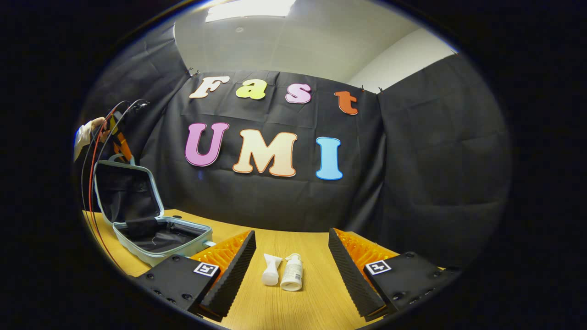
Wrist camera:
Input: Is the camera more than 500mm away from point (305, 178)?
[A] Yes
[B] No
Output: A
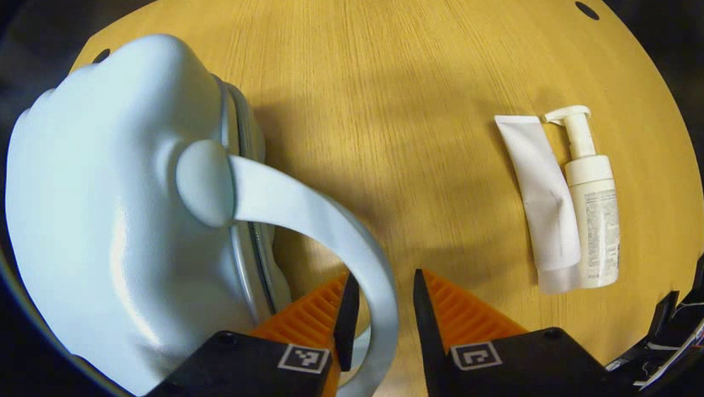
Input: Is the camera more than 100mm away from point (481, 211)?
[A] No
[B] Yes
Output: B
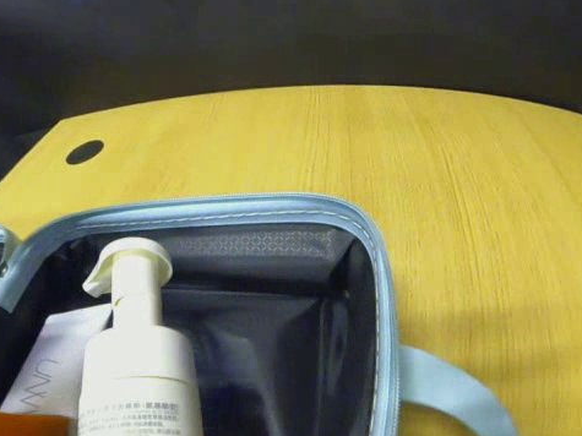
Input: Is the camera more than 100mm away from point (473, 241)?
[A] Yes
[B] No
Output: A
